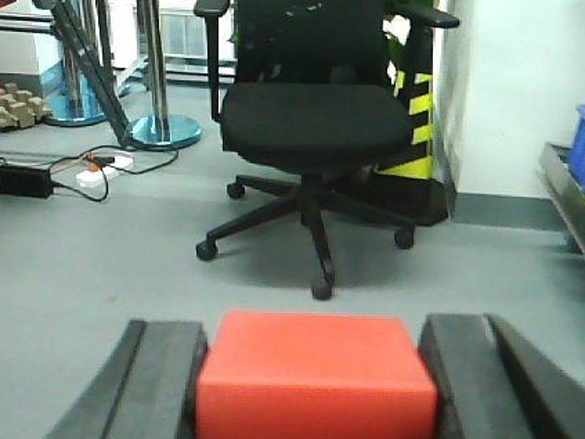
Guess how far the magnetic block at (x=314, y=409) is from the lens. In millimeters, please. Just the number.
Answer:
91
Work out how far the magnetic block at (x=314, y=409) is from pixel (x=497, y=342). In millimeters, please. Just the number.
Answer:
27
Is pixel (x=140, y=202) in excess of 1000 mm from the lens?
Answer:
Yep.
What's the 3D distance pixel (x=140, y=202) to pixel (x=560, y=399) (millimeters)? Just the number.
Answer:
2190
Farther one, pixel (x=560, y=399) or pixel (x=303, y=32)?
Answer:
pixel (x=303, y=32)
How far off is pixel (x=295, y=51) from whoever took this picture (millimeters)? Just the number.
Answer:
1978
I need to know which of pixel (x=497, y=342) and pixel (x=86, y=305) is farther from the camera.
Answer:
pixel (x=86, y=305)
